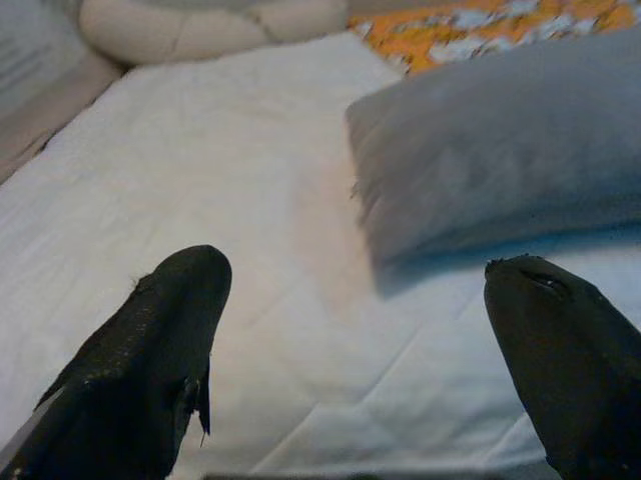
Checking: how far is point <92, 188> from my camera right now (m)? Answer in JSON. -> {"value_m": 0.612}
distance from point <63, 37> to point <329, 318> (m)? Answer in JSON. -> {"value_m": 1.048}
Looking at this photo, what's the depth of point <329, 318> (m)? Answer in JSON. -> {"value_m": 0.361}
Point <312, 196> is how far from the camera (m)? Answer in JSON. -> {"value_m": 0.515}
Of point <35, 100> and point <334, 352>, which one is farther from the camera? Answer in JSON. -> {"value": "point <35, 100>"}
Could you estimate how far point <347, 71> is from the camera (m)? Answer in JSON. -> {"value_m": 0.898}
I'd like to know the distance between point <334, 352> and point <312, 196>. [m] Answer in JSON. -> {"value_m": 0.230}
